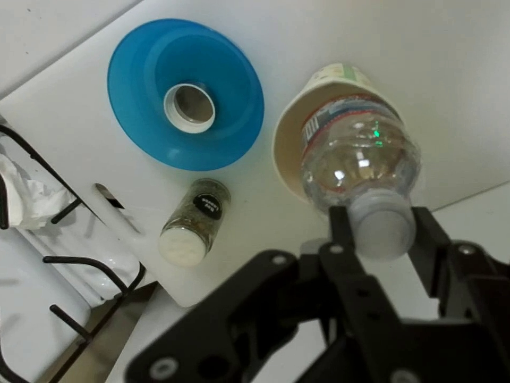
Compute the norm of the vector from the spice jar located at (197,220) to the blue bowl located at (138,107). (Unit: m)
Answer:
0.106
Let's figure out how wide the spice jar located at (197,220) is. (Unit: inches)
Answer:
1.6
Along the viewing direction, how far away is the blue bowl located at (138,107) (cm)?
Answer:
32.4
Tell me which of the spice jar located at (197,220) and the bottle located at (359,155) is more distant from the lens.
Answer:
spice jar
